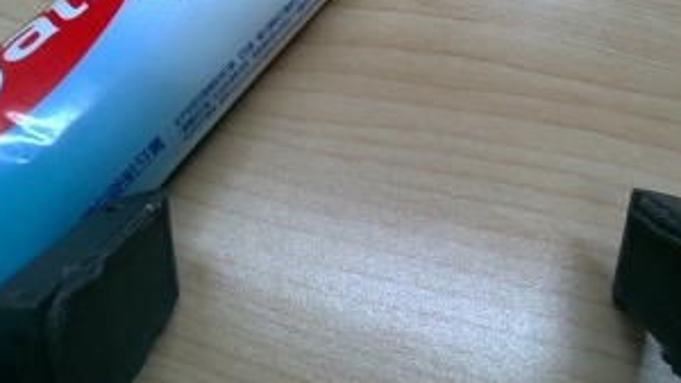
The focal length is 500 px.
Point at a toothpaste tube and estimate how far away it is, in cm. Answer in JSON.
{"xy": [62, 128], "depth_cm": 8.3}
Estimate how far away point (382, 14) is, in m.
0.136
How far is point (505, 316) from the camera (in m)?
0.101
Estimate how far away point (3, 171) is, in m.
0.077
